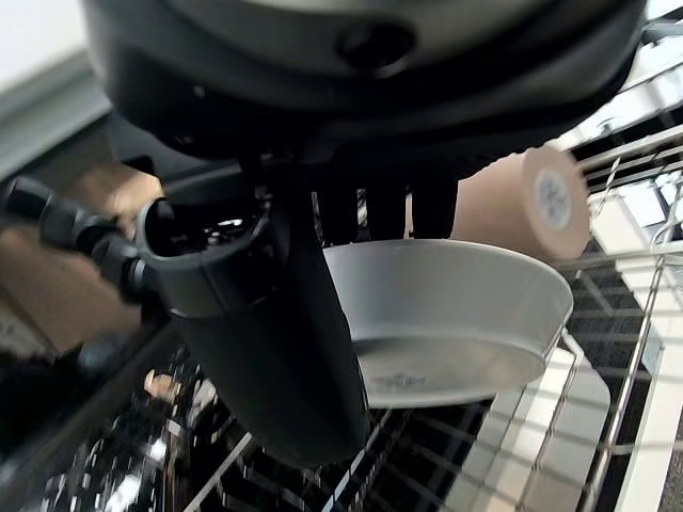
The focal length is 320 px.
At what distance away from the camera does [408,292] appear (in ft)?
0.380

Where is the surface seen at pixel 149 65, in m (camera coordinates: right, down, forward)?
(-0.026, -0.027, 0.044)

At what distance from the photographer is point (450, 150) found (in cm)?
6.3

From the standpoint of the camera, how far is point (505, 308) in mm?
121

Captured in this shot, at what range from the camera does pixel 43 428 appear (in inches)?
6.10

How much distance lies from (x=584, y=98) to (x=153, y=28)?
0.065m

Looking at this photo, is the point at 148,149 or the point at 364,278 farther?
the point at 364,278

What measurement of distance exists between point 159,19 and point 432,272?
0.326 ft

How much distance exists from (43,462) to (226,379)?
0.157m

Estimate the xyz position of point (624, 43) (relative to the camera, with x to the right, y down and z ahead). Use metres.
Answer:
(0.041, -0.032, 0.045)

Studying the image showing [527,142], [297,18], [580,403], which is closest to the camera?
[297,18]

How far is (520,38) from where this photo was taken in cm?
4.3

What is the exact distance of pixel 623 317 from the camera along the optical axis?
0.611 ft

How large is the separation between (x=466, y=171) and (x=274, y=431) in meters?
0.082

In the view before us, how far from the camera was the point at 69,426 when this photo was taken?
0.158 meters

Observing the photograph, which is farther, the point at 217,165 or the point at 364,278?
the point at 364,278

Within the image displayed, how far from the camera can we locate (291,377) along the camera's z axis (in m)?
0.072
